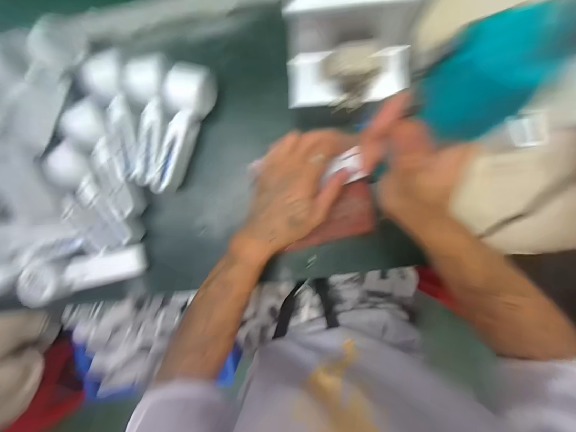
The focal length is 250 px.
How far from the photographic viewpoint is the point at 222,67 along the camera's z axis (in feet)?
1.145

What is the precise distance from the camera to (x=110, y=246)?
358mm

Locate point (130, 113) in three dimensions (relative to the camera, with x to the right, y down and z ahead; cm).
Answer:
(-21.1, -13.7, 33.4)

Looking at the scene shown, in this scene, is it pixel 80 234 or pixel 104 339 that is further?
pixel 104 339

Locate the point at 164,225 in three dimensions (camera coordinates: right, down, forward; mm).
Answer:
(-191, 15, 385)

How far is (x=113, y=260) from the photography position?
0.369 metres

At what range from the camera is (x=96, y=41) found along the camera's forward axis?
13.79 inches

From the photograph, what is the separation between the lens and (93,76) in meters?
0.325

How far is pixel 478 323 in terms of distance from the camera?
27.1cm

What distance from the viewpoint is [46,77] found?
33.2cm

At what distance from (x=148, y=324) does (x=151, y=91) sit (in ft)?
2.172

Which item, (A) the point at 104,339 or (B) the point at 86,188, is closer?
(B) the point at 86,188

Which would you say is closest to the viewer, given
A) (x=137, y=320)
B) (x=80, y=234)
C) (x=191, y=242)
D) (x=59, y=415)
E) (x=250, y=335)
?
(x=80, y=234)

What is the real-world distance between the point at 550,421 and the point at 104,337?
2.920 feet

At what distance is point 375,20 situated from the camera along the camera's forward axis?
0.261 m

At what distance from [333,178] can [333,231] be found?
0.086m

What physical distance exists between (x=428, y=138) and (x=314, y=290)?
1.404 ft

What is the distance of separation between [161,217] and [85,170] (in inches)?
4.48

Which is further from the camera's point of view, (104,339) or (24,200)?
(104,339)

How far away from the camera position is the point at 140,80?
31.8 cm

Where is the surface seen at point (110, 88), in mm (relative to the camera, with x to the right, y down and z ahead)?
(-234, -168, 328)

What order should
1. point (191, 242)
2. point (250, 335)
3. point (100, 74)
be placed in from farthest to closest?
point (250, 335) → point (191, 242) → point (100, 74)

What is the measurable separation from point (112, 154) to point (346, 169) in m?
0.317
